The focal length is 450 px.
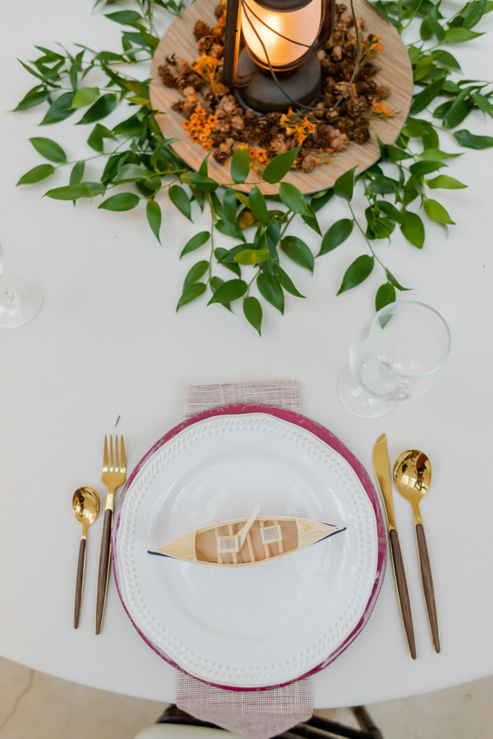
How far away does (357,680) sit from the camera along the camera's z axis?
20.3 inches

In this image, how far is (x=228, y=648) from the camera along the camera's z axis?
50cm

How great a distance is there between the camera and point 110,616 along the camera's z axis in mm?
538

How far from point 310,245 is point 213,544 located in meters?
0.42

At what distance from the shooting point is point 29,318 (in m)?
0.63

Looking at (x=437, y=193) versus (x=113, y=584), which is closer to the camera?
(x=113, y=584)

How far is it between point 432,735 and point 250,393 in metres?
1.12

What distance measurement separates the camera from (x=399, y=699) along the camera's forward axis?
115 cm

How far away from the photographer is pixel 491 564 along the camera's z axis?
549mm

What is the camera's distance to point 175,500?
1.78ft

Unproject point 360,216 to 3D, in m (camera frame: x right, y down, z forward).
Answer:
(0.16, -0.22, 0.64)

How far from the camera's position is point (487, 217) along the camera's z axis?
651 mm

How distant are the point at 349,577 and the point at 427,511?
0.13 metres

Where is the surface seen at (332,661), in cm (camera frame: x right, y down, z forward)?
(9, 32, 50)

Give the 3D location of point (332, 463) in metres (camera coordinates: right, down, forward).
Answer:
(0.10, 0.11, 0.54)

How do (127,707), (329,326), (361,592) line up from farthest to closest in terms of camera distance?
(127,707) > (329,326) > (361,592)

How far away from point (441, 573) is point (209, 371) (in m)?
0.38

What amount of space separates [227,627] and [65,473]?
274 mm

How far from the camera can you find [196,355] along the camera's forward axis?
62cm

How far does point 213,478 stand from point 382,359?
0.84ft

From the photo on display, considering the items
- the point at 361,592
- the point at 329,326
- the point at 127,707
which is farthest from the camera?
the point at 127,707

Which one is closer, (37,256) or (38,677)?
(37,256)
